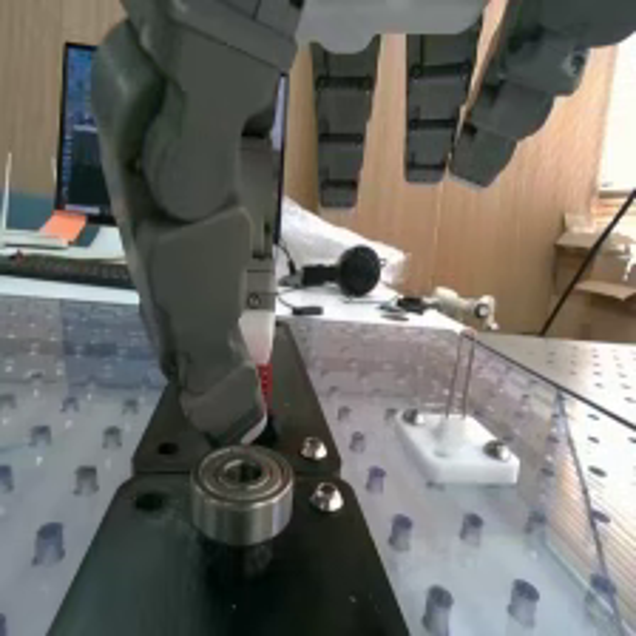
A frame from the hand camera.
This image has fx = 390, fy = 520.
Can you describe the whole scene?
A grey robotic hand hangs over a workbench, with one finger close to a metal bearing on a black plate. A clear sheet covers the perforated table around it, and a white block with screws sits to the right. In the background are a monitor, a keyboard, a desk with assorted items, cardboard boxes and a wood-panelled wall.
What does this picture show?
A grey robotic hand reaches down beside a round metal bearing on a black plate, with a cluttered desk behind it.
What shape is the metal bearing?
It is a short cylinder with a hole in the middle.
I'm curious how wide the round metal bearing at (x=245, y=498) is. Give it in metres.
The round metal bearing at (x=245, y=498): about 0.022 metres.
